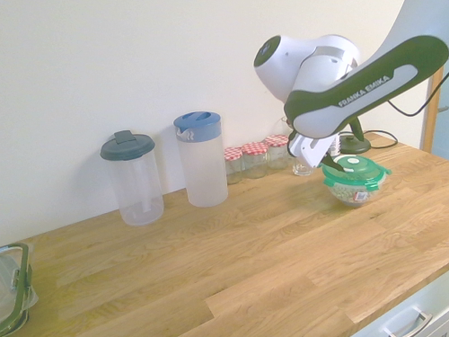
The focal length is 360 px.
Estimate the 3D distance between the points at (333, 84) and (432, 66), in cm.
12.8
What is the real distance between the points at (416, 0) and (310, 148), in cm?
36.4
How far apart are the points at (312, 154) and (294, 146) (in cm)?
4.3
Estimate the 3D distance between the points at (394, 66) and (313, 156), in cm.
33.1
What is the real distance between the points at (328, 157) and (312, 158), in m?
0.053
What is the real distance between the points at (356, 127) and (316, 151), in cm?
13.2
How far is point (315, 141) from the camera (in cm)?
72.6
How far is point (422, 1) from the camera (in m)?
0.396
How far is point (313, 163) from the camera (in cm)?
73.5
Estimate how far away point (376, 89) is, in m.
0.457
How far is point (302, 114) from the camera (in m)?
0.534
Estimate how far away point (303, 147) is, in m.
0.708
